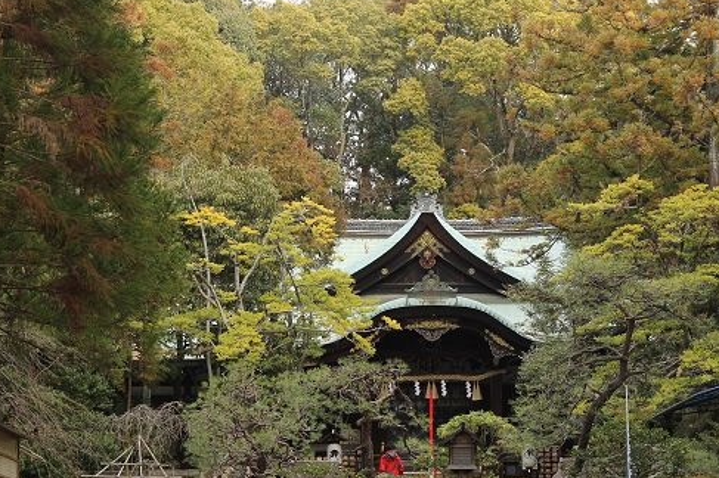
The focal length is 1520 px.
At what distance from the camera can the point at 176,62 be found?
4246cm

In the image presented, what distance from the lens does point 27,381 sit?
24.3 meters

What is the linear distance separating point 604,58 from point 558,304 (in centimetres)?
890

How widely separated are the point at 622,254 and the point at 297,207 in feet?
21.6

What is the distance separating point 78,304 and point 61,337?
35.4 ft

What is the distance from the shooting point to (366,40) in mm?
54812

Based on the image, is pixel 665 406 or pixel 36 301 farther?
pixel 665 406

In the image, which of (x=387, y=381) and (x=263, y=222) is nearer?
(x=387, y=381)

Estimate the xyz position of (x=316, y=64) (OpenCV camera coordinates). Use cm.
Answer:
(-152, -620, 5417)

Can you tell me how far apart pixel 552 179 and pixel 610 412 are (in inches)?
365

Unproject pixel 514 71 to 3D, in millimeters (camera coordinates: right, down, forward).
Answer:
(3533, -3818, 34826)

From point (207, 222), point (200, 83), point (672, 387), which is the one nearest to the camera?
point (672, 387)

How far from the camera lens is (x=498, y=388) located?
33277 mm

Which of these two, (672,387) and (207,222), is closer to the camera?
(672,387)

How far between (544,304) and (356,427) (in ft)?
25.6

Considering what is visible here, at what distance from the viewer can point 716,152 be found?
30.5 metres

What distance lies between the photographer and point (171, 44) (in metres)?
42.0

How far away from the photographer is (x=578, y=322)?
966 inches

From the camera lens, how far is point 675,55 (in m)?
32.1

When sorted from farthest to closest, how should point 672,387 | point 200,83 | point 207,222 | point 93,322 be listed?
point 200,83 → point 207,222 → point 672,387 → point 93,322

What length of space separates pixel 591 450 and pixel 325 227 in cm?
869

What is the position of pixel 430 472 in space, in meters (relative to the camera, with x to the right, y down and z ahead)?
(1.19, 3.93, 25.55)

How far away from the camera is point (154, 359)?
19.5 metres
